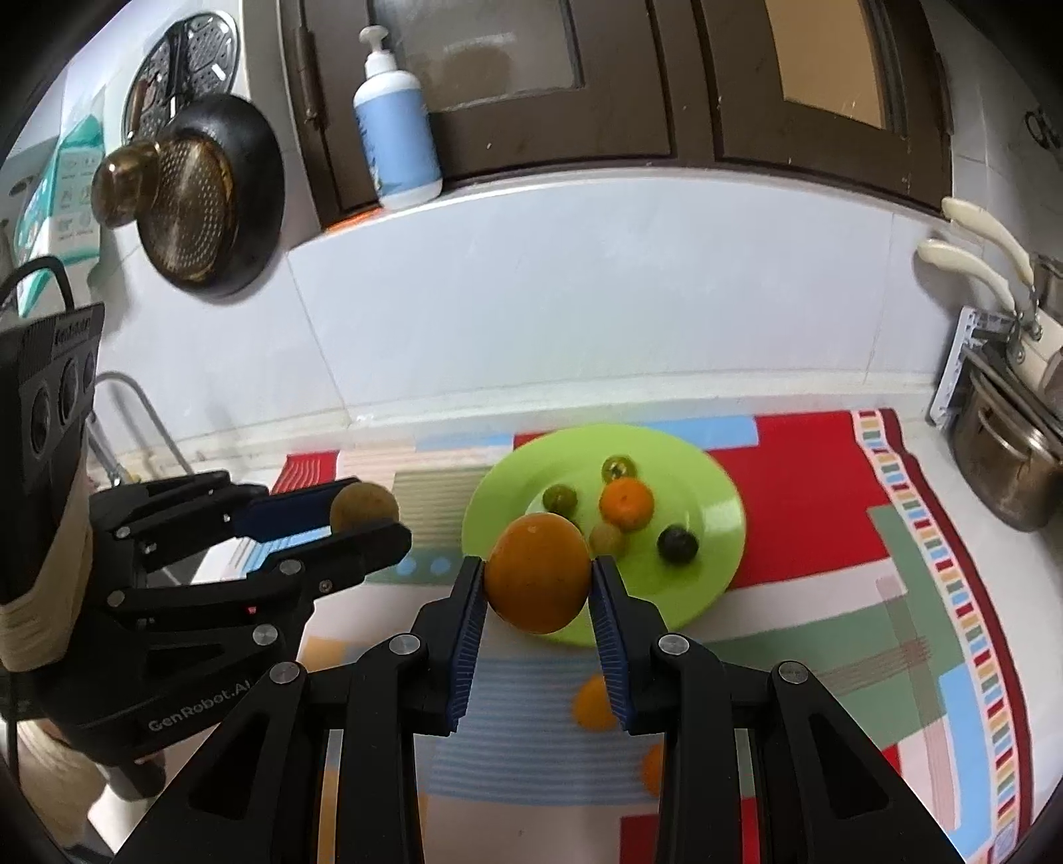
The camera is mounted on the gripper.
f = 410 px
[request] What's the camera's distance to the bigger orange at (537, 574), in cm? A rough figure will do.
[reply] 11 cm
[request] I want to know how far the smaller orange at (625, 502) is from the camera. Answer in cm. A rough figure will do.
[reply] 29 cm
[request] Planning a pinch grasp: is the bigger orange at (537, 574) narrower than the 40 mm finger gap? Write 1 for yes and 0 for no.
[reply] 1
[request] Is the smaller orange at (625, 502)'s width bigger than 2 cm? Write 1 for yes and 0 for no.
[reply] 1
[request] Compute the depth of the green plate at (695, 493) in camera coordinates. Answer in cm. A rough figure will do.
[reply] 32 cm
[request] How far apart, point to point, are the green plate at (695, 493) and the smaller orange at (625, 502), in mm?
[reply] 69 mm
